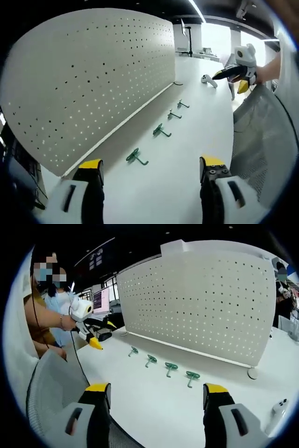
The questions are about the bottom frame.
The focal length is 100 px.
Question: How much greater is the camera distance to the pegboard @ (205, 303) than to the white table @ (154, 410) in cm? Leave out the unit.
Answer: 7.5

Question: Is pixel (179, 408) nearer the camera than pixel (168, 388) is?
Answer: yes

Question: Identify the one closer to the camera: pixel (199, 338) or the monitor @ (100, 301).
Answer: pixel (199, 338)

